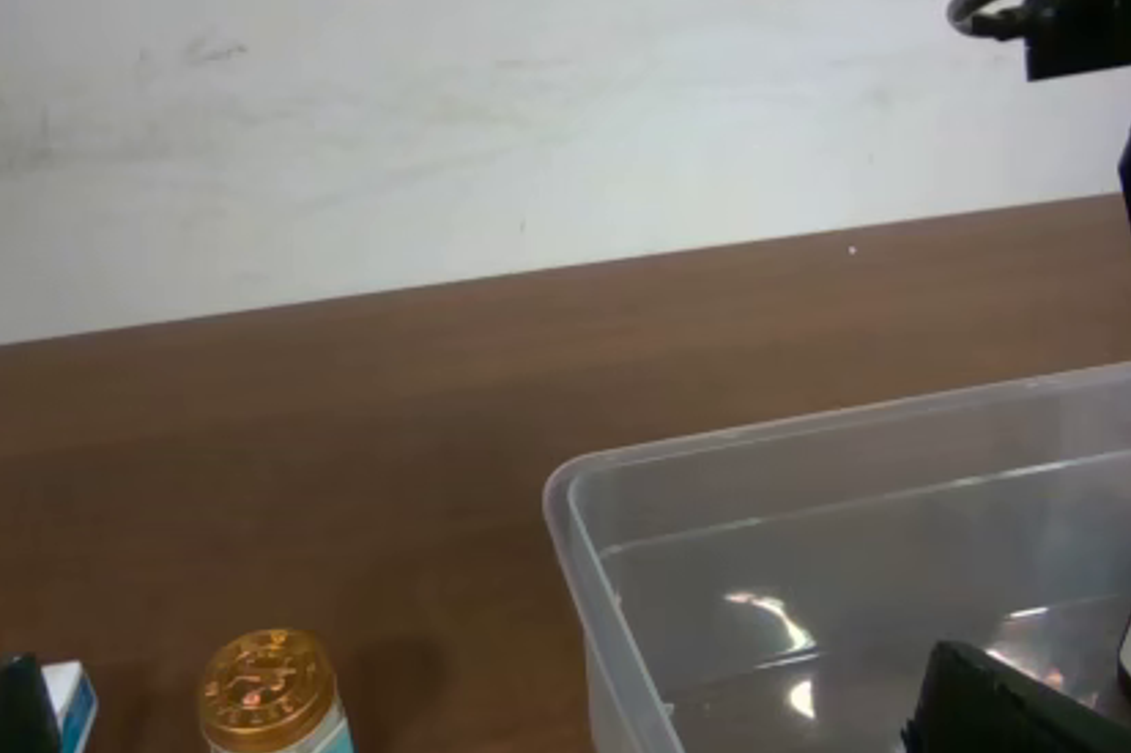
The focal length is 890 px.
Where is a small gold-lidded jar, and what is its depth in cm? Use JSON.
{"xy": [275, 721], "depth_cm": 24.6}
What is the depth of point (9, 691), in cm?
8.7
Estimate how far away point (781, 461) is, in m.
0.268
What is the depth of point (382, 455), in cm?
44.8
